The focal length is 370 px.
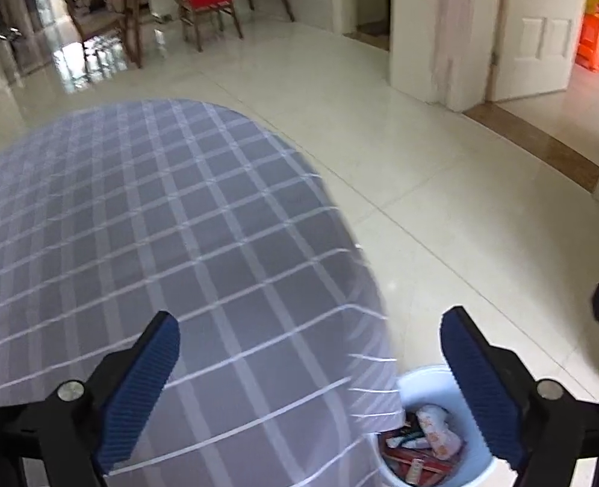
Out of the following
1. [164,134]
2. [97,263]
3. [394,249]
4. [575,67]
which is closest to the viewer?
[97,263]

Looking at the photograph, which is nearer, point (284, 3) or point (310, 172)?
point (310, 172)

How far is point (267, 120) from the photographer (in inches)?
67.47

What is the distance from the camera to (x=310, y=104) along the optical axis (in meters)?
1.781

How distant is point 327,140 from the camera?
1554mm

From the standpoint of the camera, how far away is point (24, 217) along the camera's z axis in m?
0.287

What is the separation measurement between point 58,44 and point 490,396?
5.347m

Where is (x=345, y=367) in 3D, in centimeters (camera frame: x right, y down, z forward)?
(2.3, 6.3, 17.8)

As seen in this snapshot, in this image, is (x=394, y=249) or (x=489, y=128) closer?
(x=394, y=249)

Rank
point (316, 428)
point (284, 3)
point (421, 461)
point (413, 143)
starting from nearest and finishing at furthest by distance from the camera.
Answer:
point (316, 428) → point (421, 461) → point (413, 143) → point (284, 3)

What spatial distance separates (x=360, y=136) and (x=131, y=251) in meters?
1.447

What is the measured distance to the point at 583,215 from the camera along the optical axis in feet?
3.726

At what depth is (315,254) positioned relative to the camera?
0.759 ft

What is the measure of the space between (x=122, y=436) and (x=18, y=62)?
531.2 cm

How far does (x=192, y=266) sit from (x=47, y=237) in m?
0.152

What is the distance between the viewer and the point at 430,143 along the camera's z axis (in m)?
1.485

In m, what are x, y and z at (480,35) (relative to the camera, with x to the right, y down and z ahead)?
(0.850, -0.955, 1.373)

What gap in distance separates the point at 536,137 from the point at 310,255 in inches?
70.35

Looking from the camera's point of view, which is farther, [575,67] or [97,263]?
[575,67]

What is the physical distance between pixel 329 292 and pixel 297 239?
47 millimetres

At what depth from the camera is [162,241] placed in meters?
0.250

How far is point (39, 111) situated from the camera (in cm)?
226.4

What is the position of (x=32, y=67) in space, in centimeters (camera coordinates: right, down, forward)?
(-331.1, -205.8, 326.3)
